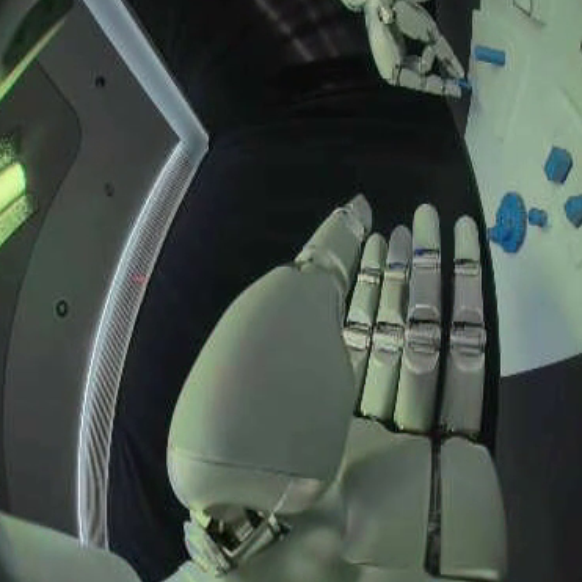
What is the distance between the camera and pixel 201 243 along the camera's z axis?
1149 mm

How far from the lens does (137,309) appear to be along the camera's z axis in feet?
4.238

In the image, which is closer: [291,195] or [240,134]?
[291,195]

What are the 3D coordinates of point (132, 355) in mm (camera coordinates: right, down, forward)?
(-1061, 335, 1185)

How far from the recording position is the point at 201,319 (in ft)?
3.125

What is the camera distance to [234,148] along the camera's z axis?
1.372 metres

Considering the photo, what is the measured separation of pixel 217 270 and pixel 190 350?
32.9cm

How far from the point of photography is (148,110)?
4.051 feet

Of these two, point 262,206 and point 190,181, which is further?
point 190,181

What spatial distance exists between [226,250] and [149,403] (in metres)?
0.792

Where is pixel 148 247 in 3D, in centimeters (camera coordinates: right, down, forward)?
(-103.7, -25.0, 135.0)

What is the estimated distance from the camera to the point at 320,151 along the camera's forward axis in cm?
92.2

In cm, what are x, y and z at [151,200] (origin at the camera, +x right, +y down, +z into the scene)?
(-104.4, -52.9, 135.1)

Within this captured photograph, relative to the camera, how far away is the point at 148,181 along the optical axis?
4.338 feet

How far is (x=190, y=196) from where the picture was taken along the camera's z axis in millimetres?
1444

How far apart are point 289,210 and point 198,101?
141.8cm

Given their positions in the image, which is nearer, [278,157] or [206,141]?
[278,157]

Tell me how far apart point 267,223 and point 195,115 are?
1402 mm

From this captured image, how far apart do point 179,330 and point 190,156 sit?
1.218 metres

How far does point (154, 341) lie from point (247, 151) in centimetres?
109.3

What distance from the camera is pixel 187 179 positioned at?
155.5 cm
